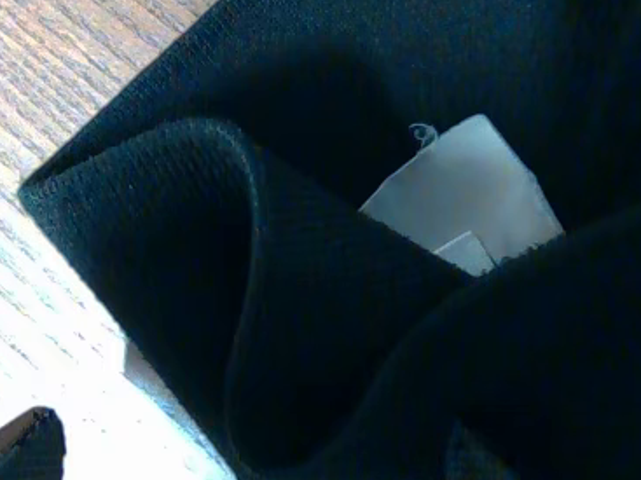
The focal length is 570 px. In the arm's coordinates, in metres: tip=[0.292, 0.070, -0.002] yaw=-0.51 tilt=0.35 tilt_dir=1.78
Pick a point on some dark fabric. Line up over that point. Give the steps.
Dark fabric: at (608, 356)
Going straight down, the gripper lands at: (239, 438)
Offset right in the image ≈ 0.056 m
Offset up in the image ≈ 0.016 m
Image right, in the arm's axes = (cos(yaw), sin(yaw)) = (cos(-0.51), sin(-0.51)) = (0.873, -0.488)
Image up, in the arm's axes = (-sin(yaw), cos(yaw)) = (0.488, 0.873)
Move = offset right × image right + offset up × image up = 0.056 × (0.873, -0.488) + 0.016 × (0.488, 0.873) = (0.057, -0.013) m
Target = tip + move = (0.292, 0.070) + (0.057, -0.013) = (0.349, 0.057) m
Length of the move = √(0.057² + (-0.013)²) = 0.058 m
Lined up before the move (within 0.02 m)? 0.058 ≥ 0.02, so no
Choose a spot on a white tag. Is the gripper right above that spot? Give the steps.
White tag: at (460, 201)
Going straight down, the gripper lands at: (239, 438)
Offset right in the image ≈ 0.033 m
Offset up in the image ≈ 0.039 m
Image right, in the arm's axes = (cos(yaw), sin(yaw)) = (cos(-0.51), sin(-0.51)) = (0.873, -0.488)
Image up, in the arm's axes = (-sin(yaw), cos(yaw)) = (0.488, 0.873)
Move = offset right × image right + offset up × image up = 0.033 × (0.873, -0.488) + 0.039 × (0.488, 0.873) = (0.048, 0.018) m
Target = tip + move = (0.292, 0.070) + (0.048, 0.018) = (0.340, 0.088) m
Length of the move = √(0.048² + 0.018²) = 0.051 m
Lined up (within 0.02 m)? 0.051 ≥ 0.02, so no
